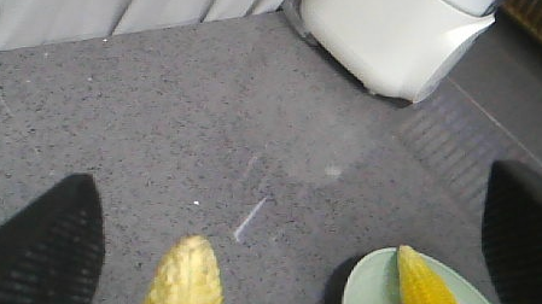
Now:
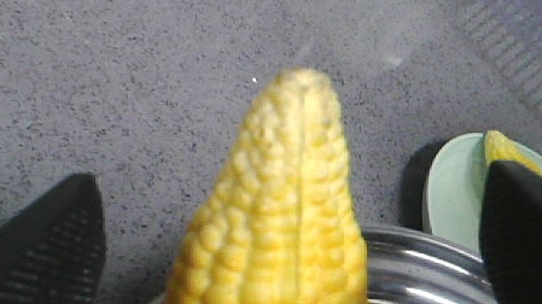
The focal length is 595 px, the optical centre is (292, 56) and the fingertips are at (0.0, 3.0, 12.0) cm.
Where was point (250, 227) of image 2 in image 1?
out of view
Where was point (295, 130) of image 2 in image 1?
[185, 276]
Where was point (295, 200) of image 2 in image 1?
out of view
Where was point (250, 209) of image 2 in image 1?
out of view
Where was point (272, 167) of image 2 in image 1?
[171, 299]
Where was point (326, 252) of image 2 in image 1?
out of view
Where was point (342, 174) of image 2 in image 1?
[216, 302]
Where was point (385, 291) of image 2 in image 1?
out of view
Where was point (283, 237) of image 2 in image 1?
out of view
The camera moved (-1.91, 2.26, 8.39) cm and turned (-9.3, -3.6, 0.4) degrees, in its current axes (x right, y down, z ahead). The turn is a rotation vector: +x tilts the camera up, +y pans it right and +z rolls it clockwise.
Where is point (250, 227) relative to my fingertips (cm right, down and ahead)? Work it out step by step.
In image 1: out of view, so can't triangulate
Depth by eye ≈ 10.9 cm
Right of the camera = (x - centre x) · depth / focal length = (250 - 292) · 10.9 / 595 = -0.8 cm
Down from the camera = (y - centre y) · depth / focal length = (227 - 56) · 10.9 / 595 = 3.1 cm
From the fingertips = (right, down, depth) - fingertips = (-0.8, 3.1, 10.9) - (0.0, 3.0, 12.0) = (-0.8, 0.1, -1.1) cm
Between the fingers? yes
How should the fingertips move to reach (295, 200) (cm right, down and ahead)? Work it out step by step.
In image 1: out of view, so can't triangulate
Depth by eye ≈ 11.0 cm
Right of the camera = (x - centre x) · depth / focal length = (295 - 292) · 11.0 / 595 = 0.1 cm
Down from the camera = (y - centre y) · depth / focal length = (200 - 56) · 11.0 / 595 = 2.7 cm
From the fingertips = (right, down, depth) - fingertips = (0.1, 2.7, 11.0) - (0.0, 3.0, 12.0) = (0.1, -0.3, -1.0) cm
Between the fingers? yes
